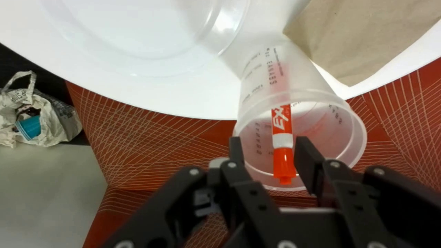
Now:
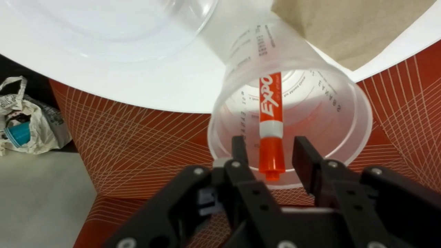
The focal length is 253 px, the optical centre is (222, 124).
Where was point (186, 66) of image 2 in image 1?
[208, 80]
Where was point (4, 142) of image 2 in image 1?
[14, 135]
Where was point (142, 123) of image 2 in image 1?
[153, 120]
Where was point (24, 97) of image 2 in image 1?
[34, 92]
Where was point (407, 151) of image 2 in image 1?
[405, 147]
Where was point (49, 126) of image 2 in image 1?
[58, 120]
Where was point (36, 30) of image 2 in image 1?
[77, 50]
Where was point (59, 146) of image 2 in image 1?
[68, 138]
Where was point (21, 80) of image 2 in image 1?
[31, 74]
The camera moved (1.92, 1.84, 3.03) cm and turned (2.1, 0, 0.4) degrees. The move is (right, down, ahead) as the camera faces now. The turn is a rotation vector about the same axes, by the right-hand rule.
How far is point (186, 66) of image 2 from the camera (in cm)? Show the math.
Same point in image 1: (208, 80)
Lens distortion: small
Without the rotation = (208, 80) rotated by (-2.1, 0, -0.4) degrees = (208, 90)
Disparity in y = 90 - 66 = 24 px
Pixels from centre = 90 - 124 = -34 px
Depth = (focal length * move down - pixels from centre * move ahead) / disparity = (253 * 1.84 - (-34) * 3.03) / 24 = (465.52 - (-103.02)) / 24 = 568.54 / 24 = 23.7 cm
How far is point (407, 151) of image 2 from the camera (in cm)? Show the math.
Same point in image 1: (405, 147)
Lens distortion: small
Without the rotation = (405, 147) rotated by (-2.1, 0, -0.4) degrees = (406, 155)
Disparity in y = 155 - 151 = 4 px, too small to triangulate
Depth ~ 68.6 cm
